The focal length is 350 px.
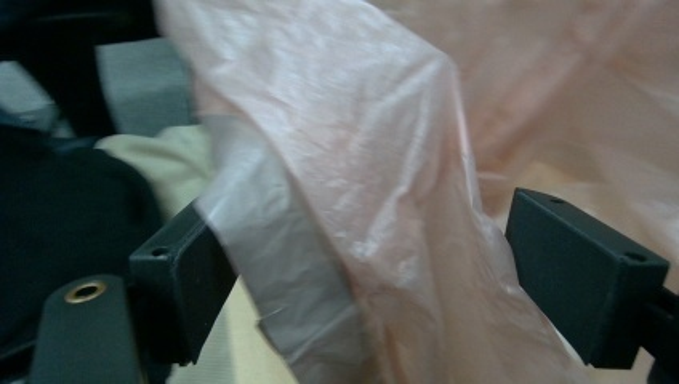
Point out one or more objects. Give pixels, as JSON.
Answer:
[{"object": "bag", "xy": [377, 240]}]

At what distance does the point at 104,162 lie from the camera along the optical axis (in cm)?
37.9

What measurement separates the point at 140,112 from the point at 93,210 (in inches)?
47.83

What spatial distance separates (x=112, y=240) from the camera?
319 millimetres

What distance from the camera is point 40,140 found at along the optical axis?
1.274 feet

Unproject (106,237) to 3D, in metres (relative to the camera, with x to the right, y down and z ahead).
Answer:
(-0.215, 0.043, 0.319)

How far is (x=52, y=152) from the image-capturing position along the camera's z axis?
379 mm

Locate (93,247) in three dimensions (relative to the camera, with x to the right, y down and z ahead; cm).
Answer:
(-22.1, 5.0, 31.2)

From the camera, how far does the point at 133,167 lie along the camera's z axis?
39.5 centimetres

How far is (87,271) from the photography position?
0.298 m

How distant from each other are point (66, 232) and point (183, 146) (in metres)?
0.160

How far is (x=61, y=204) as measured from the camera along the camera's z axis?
33.7 centimetres

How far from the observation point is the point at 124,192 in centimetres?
35.8
